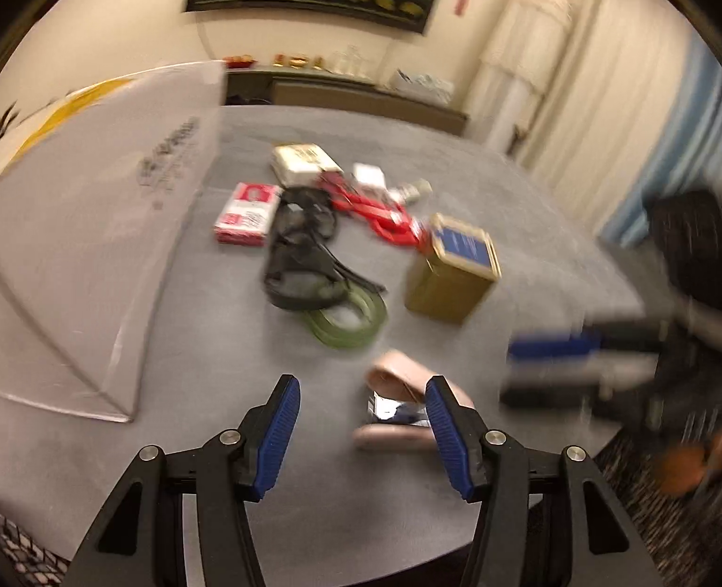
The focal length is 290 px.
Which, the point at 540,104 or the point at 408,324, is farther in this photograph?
the point at 540,104

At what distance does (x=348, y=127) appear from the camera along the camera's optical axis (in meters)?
0.46

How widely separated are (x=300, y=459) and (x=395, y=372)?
6.4cm

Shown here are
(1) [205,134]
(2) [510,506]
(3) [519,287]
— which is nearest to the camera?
(2) [510,506]

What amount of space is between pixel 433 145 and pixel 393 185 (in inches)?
10.74

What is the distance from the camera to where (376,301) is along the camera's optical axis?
0.19 m

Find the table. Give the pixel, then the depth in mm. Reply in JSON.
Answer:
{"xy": [526, 195], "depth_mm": 486}

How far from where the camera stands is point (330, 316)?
178mm

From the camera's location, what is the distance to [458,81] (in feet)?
5.22

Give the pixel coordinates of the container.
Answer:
(94,251)

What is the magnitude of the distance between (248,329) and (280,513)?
10.3 cm

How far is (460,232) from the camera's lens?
0.629ft

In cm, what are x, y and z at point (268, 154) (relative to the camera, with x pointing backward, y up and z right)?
(-31.8, 17.4, -11.5)

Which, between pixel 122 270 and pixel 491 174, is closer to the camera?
pixel 122 270

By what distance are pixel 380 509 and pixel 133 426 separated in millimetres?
133

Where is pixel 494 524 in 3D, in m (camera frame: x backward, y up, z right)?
(-0.041, -0.048, 0.028)

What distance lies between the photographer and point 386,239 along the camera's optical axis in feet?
0.80

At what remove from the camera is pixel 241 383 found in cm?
13.8

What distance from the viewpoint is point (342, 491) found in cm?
11.4
